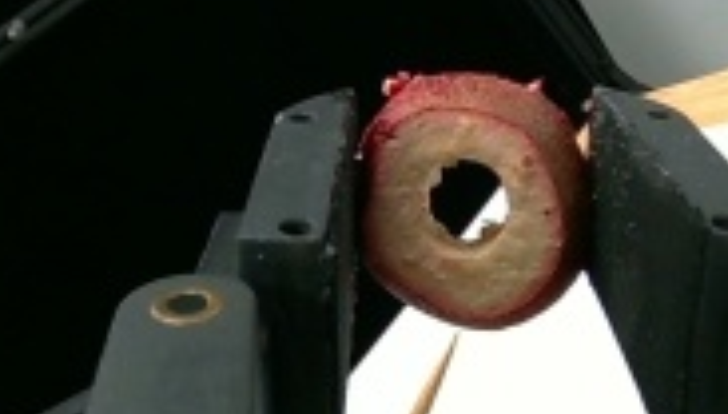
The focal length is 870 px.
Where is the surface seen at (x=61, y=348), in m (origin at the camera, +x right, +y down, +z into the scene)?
(-0.426, 0.196, 1.265)

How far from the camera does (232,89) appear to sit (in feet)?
4.654

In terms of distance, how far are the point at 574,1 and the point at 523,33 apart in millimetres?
124

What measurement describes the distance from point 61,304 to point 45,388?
0.115 m

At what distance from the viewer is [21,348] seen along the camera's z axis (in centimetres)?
124.1

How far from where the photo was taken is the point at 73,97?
1.290m

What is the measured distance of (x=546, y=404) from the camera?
37.9 centimetres

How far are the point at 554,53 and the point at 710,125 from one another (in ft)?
3.665

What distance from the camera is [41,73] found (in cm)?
126.4

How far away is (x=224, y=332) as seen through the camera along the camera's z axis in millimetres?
66

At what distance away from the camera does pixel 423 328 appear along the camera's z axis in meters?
0.530

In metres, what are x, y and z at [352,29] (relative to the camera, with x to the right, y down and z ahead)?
(-0.020, -0.320, 1.534)

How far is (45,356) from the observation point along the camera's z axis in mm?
1255

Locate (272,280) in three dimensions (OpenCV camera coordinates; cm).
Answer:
(-0.8, 0.6, 7.4)

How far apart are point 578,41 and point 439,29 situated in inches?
10.34

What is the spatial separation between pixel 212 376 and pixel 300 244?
0.015 meters

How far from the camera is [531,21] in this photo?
155.8cm
